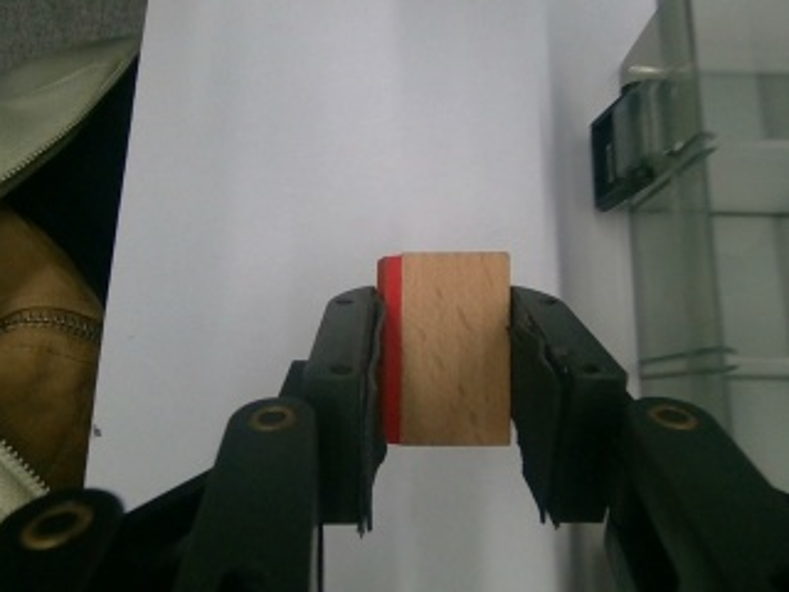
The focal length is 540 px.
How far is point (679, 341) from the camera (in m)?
0.124
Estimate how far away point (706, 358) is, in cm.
11.3
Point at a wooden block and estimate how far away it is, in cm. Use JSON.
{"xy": [442, 289], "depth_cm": 8.5}
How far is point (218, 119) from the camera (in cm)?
16.2
